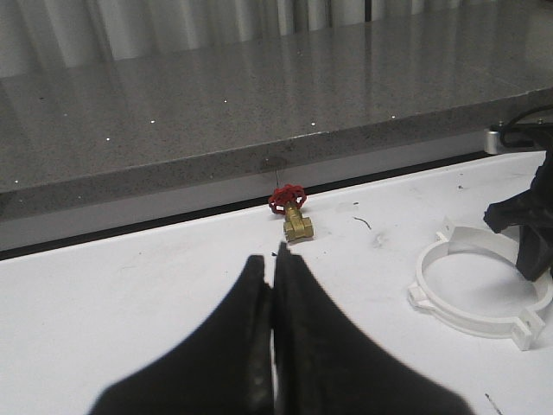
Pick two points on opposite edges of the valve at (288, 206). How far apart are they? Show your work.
Actual size ≈ 7.2 cm
Endpoints: (284, 186), (295, 239)
Apparent size = √((295 − 284)² + (239 − 186)²) = 54 px
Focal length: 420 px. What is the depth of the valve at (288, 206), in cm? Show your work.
Distance from the camera = focal length × actual size / apparent size = 420 × 7.2 / 54 = 56.0 cm
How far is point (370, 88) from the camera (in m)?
0.691
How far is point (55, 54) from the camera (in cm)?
105.2
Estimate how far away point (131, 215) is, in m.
0.582
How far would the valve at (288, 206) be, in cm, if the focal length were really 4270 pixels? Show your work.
Distance from the camera = focal length × actual size / apparent size = 4270 × 7.2 / 54 = 569.3 cm
